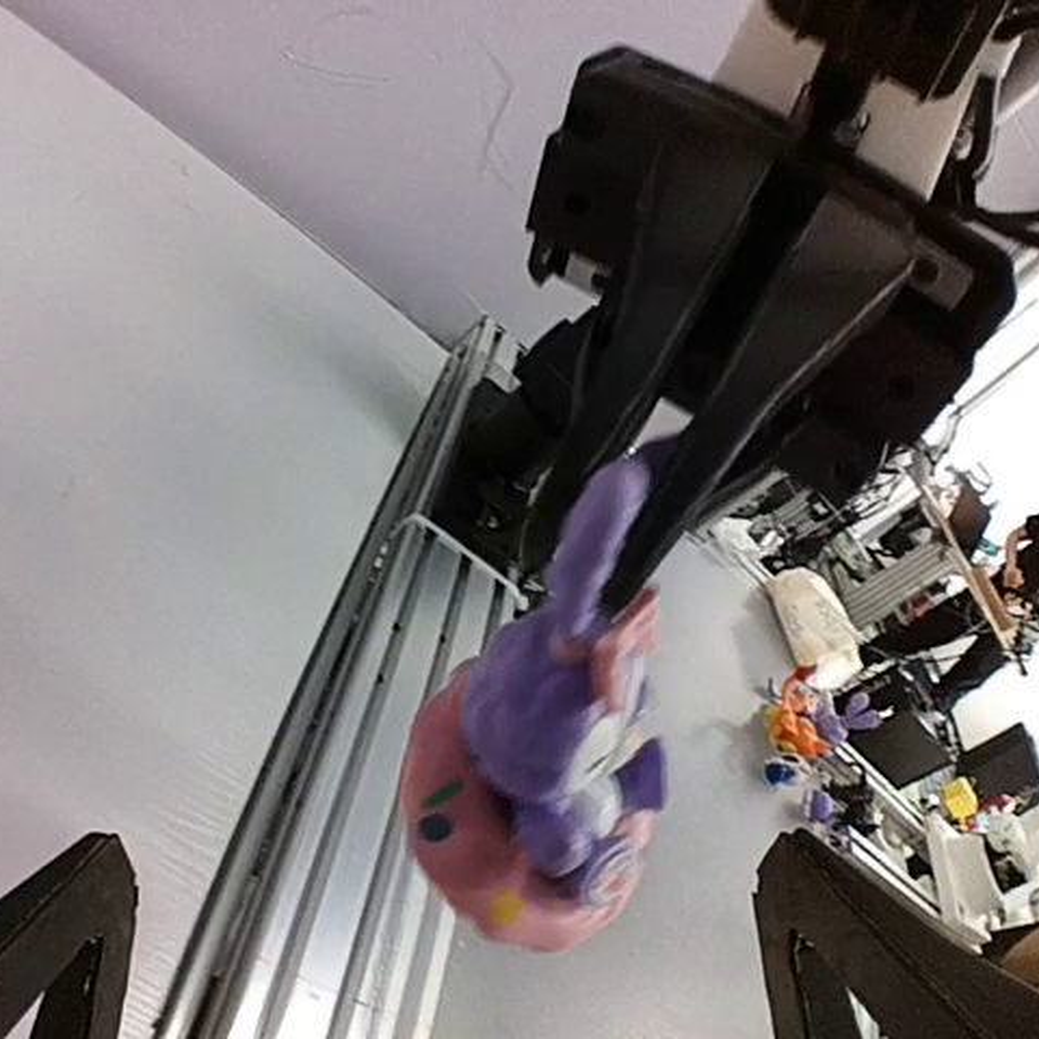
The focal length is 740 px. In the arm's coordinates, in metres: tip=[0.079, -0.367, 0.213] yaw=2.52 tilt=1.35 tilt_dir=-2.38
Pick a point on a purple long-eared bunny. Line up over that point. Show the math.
Purple long-eared bunny: pixel (553, 702)
Spot straight below the gripper: (74, 989)
Gap right in the image ≈ 0.006 m
Gap up in the image ≈ 0.025 m
Image right, in the arm's axes = (cos(yaw), sin(yaw)) = (cos(2.52), sin(2.52)) = (-0.813, 0.582)
Image up, in the arm's axes = (-sin(yaw), cos(yaw)) = (-0.582, -0.813)
Move = gap right * image right + gap up * image up = 0.006 * (-0.813, 0.582) + 0.025 * (-0.582, -0.813) = (-0.019, -0.017) m
New position = tip + move = (0.079, -0.367) + (-0.019, -0.017) = (0.060, -0.384) m
Length of the move = sqrt((-0.019)^2 + (-0.017)^2) = 0.025 m
Lined up before moving (within 0.02 m)? 0.025 >= 0.02, so no
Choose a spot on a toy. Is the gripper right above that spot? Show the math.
Toy: pixel (535, 784)
Spot straight below the gripper: (74, 989)
Gap right in the image ≈ 0.012 m
Gap up in the image ≈ 0.018 m
Image right, in the arm's axes = (cos(yaw), sin(yaw)) = (cos(2.52), sin(2.52)) = (-0.813, 0.582)
Image up, in the arm's axes = (-sin(yaw), cos(yaw)) = (-0.582, -0.813)
Move = gap right * image right + gap up * image up = 0.012 * (-0.813, 0.582) + 0.018 * (-0.582, -0.813) = (-0.020, -0.008) m
New position = tip + move = (0.079, -0.367) + (-0.020, -0.008) = (0.059, -0.375) m
Length of the move = sqrt((-0.020)^2 + (-0.008)^2) = 0.022 m
Lined up (within 0.02 m)? 0.022 >= 0.02, so no
